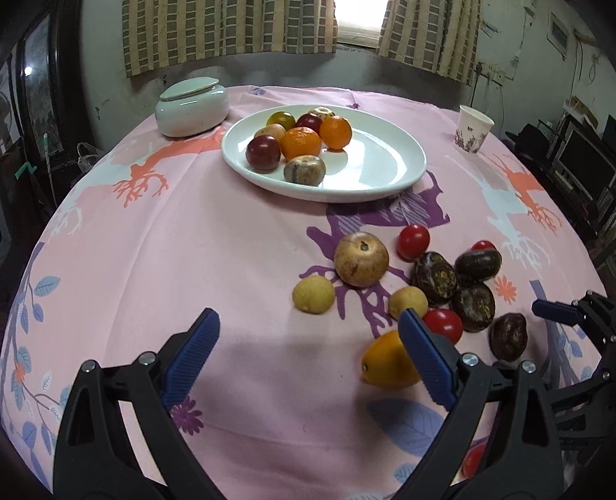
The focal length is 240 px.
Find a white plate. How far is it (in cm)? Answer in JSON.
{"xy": [384, 160], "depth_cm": 28.7}
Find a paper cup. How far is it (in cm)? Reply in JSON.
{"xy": [473, 124], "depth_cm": 29.7}
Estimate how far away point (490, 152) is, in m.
0.373
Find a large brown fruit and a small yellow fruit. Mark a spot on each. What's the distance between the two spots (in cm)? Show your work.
Large brown fruit: pixel (360, 255), depth ≈ 15.8 cm
Small yellow fruit: pixel (313, 295), depth ≈ 14.9 cm
Offset in the image plane ≈ 4.1 cm
Depth offset = 15.8 - 14.9 = 0.9 cm
Straight-line distance = √(offset in the image plane² + depth offset²) = √(4.1² + 0.9²) = 4.2 cm
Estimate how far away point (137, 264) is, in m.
0.170
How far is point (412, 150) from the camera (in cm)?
27.9
